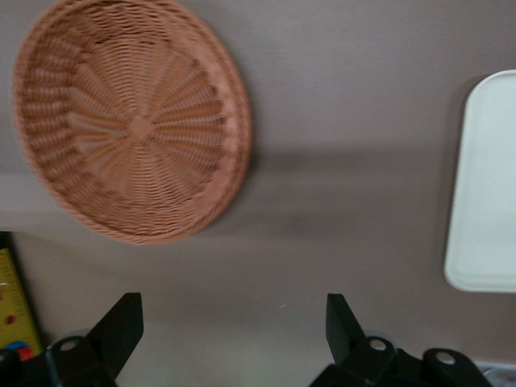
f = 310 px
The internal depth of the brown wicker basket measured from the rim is 1.8 in.
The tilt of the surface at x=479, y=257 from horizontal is 1°.
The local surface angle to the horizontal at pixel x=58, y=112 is 54°.
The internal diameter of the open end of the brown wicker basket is 10.9 in.
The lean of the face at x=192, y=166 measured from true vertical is 86°.
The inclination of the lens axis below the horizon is 70°.
